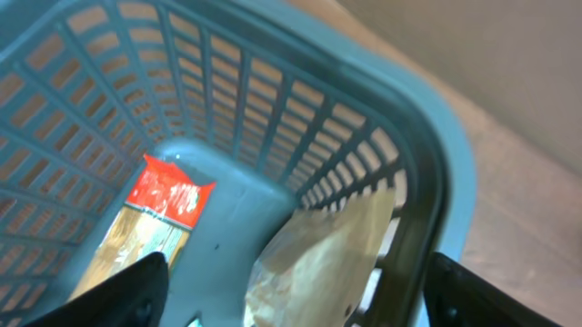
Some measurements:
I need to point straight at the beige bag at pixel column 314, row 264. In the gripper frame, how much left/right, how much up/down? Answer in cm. 1.7 centimeters to the right, 9.8 centimeters down.
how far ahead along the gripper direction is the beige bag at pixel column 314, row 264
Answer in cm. Approximately 10.0 centimeters.
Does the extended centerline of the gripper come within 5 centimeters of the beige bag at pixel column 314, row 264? Nope
